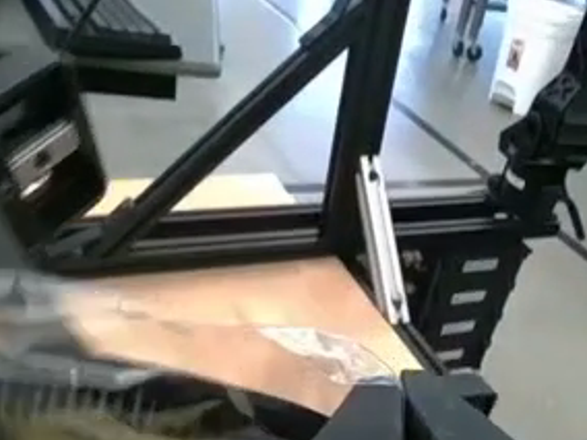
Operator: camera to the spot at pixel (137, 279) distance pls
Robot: roughly 22.3 in
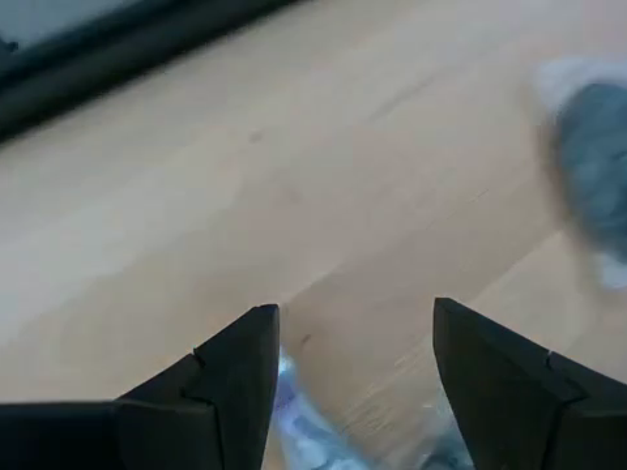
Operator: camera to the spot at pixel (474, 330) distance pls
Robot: roughly 3.3 in
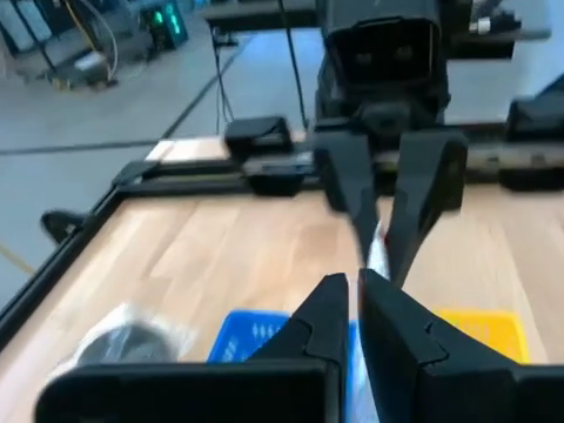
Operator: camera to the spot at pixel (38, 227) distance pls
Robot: roughly 85.9 in
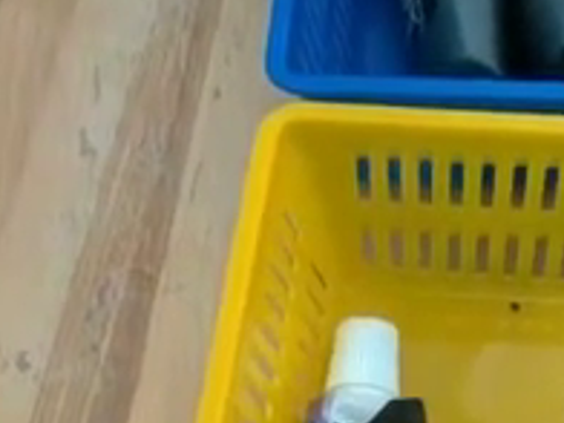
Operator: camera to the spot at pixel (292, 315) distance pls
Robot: roughly 8.2 in
